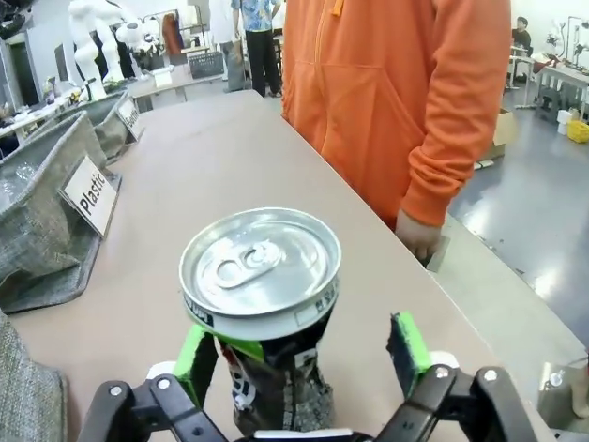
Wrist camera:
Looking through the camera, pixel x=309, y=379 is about fourteen centimetres away.
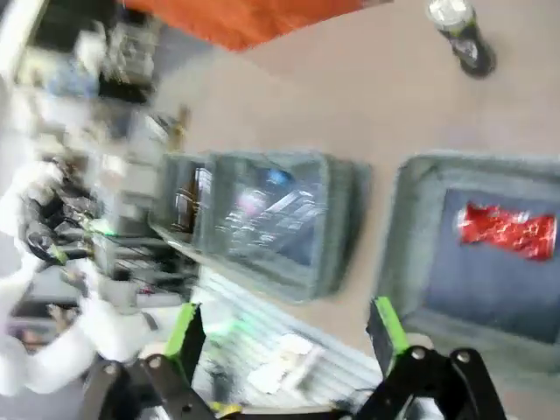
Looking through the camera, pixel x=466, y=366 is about eight centimetres away.
